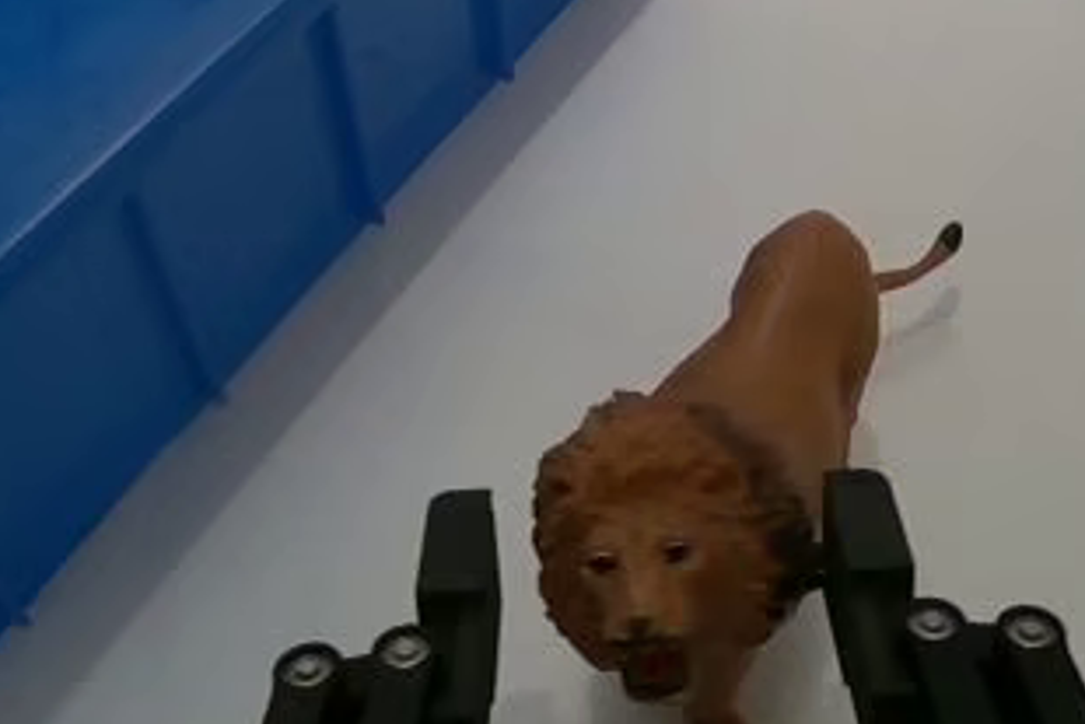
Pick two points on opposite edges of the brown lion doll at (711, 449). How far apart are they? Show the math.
Actual span ≈ 3.0 cm
Edge pixels: (597, 403), (821, 494)
Span in pixels = √((821 − 597)² + (494 − 403)²) = 242 px
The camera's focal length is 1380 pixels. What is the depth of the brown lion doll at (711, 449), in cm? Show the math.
Distance = focal length × actual span ÷ span in pixels = 1380 × 3.0 ÷ 242 = 17.1 cm
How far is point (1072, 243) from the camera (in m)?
0.265
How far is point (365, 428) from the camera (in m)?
0.236
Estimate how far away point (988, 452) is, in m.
0.233
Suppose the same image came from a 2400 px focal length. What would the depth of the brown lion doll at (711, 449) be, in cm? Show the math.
Distance = focal length × actual span ÷ span in pixels = 2400 × 3.0 ÷ 242 = 29.8 cm
